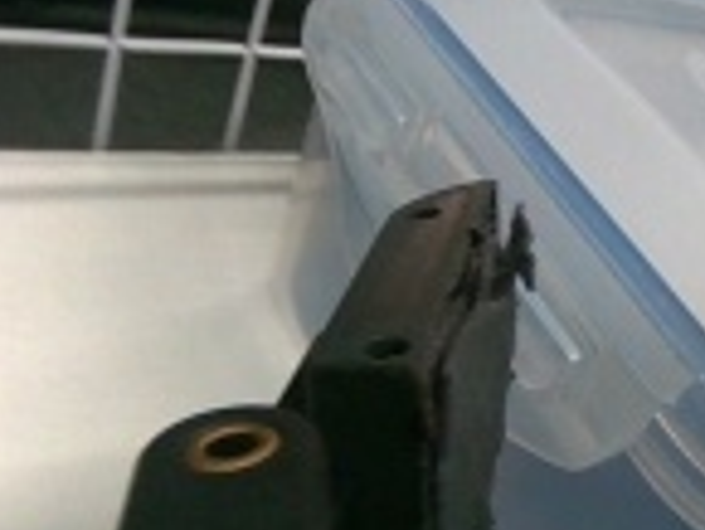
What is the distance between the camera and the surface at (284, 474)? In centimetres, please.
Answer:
I'd say 7 centimetres.
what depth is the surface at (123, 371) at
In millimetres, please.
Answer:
The camera is 453 millimetres from the surface at (123, 371).
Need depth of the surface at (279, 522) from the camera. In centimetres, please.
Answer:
7 centimetres, roughly.
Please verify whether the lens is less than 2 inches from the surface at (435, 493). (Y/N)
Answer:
N
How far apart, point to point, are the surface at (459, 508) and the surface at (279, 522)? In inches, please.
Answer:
1 inch or so.
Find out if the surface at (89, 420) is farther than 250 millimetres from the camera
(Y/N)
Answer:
Y
